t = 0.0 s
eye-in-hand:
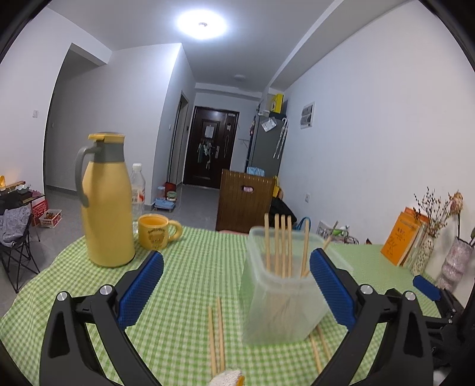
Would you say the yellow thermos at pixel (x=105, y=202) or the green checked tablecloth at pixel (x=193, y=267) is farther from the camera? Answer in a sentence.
Comparing the green checked tablecloth at pixel (x=193, y=267) and the yellow thermos at pixel (x=105, y=202), the more distant object is the green checked tablecloth.
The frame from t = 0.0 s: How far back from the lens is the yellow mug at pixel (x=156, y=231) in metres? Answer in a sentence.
The yellow mug at pixel (x=156, y=231) lies at roughly 0.5 m from the camera.
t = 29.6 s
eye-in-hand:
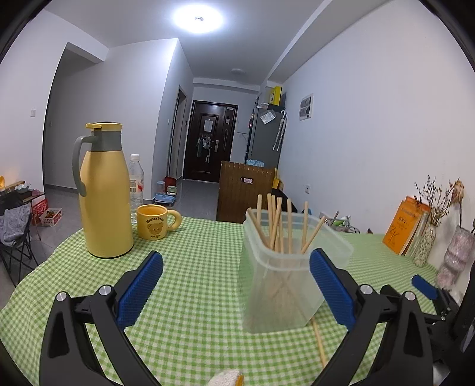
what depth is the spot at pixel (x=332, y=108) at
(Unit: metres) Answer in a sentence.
The distance between the camera and the spot at pixel (x=332, y=108) comes out to 1.5 m.
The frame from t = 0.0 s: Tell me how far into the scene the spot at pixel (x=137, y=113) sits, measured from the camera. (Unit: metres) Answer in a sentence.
The spot at pixel (x=137, y=113) lies at roughly 2.2 m from the camera.
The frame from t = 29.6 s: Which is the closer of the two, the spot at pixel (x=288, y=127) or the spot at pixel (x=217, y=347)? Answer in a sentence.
Looking at the spot at pixel (x=288, y=127) and the spot at pixel (x=217, y=347), what sits nearer the lens is the spot at pixel (x=217, y=347).
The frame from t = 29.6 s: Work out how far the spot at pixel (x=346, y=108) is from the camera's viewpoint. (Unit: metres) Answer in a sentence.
Seen from the camera, the spot at pixel (x=346, y=108) lies at a depth of 1.2 m.
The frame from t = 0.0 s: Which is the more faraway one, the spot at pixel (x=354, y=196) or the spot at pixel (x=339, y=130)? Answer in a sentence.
In terms of distance to the camera, between the spot at pixel (x=354, y=196) and the spot at pixel (x=339, y=130) the larger belongs to the spot at pixel (x=339, y=130).
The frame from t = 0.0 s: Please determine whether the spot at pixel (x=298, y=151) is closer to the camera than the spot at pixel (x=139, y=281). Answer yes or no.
No.
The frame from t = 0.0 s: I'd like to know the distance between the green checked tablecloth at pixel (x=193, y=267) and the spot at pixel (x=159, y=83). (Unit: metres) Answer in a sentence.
The estimated distance from the spot at pixel (x=159, y=83) to the green checked tablecloth at pixel (x=193, y=267) is 2.7 m.
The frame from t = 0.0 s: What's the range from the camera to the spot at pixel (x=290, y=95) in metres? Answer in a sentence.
The distance from the camera to the spot at pixel (x=290, y=95) is 2.8 m.
